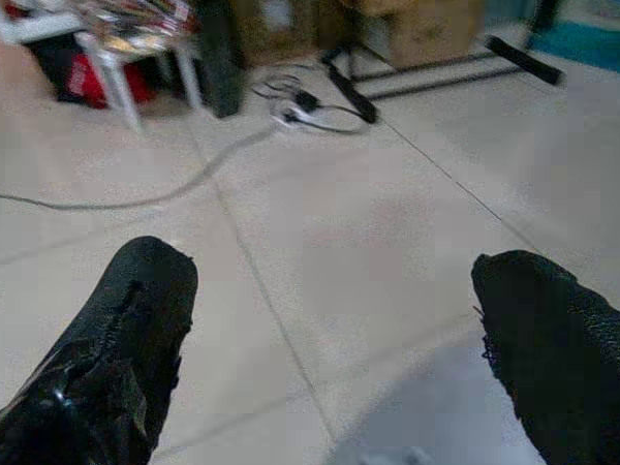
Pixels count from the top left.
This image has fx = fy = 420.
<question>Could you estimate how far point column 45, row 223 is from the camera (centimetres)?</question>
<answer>101.4</answer>
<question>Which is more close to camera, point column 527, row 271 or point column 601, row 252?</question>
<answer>point column 527, row 271</answer>
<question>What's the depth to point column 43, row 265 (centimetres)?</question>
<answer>92.4</answer>
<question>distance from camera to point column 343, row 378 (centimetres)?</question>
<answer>71.2</answer>
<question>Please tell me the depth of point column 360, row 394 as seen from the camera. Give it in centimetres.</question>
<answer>69.0</answer>
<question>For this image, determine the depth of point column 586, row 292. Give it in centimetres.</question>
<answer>7.6</answer>
